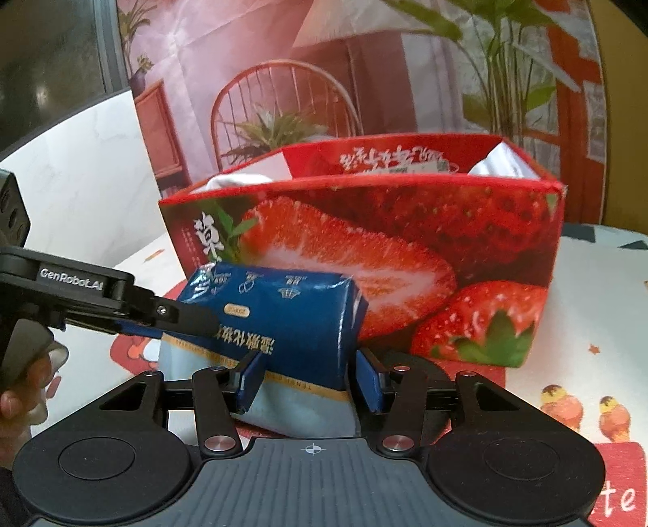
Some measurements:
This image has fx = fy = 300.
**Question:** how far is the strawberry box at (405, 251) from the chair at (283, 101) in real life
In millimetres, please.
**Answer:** 577 mm.

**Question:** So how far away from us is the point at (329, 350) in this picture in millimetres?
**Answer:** 159 mm.

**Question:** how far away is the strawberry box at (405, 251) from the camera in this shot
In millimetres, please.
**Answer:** 166 mm.

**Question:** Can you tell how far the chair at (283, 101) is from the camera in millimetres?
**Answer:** 584 mm.

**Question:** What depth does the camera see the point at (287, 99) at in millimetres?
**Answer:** 576 mm.

